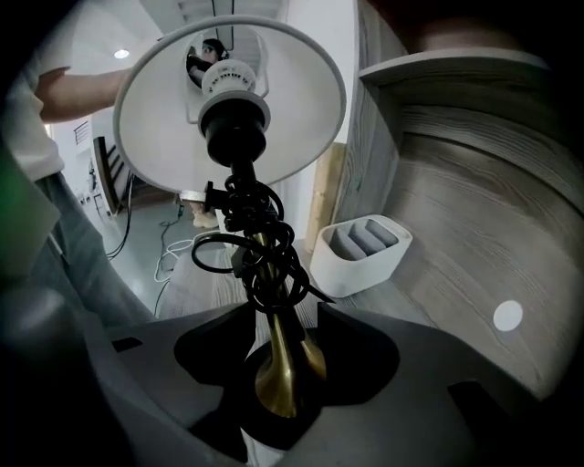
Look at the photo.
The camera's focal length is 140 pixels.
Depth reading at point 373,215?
about 10.5 inches
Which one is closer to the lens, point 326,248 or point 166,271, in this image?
point 326,248
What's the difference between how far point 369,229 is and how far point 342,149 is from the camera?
about 2.9 inches
